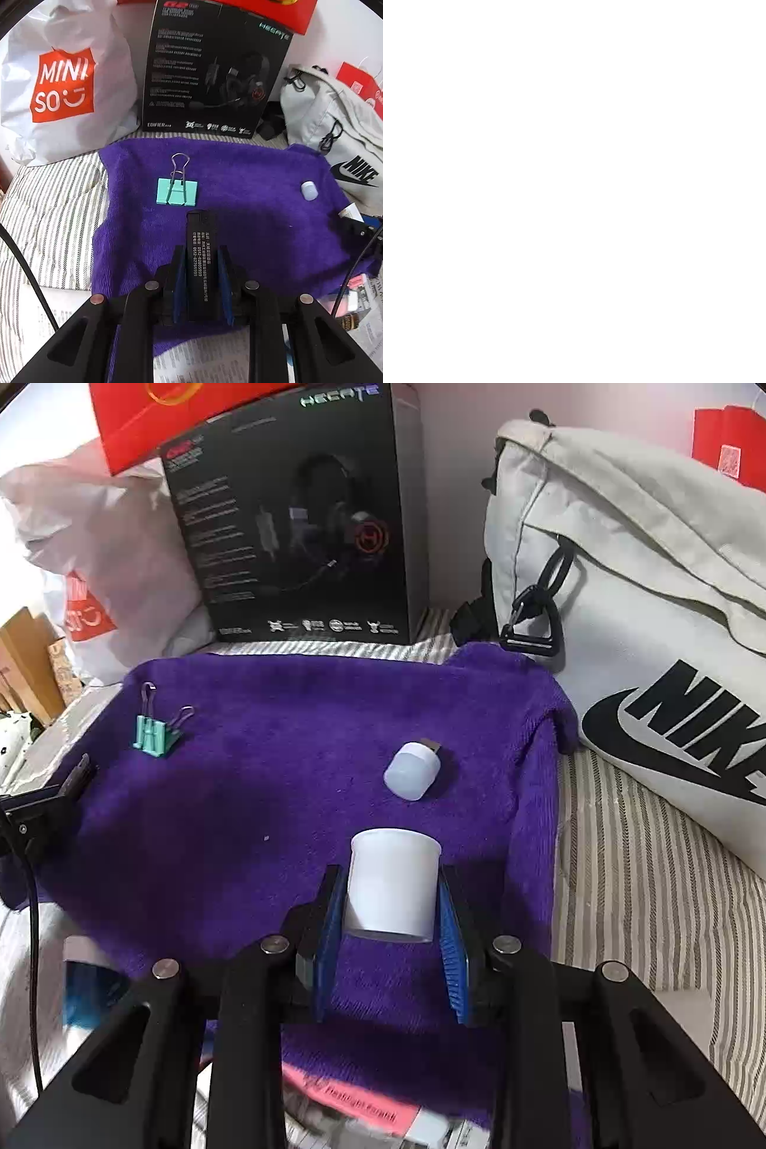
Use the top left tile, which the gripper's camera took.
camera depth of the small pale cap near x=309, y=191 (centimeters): 23
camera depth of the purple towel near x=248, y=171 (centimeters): 25
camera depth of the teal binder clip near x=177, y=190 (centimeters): 19
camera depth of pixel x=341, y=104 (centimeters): 21
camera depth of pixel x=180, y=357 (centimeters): 10
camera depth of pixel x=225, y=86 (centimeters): 25
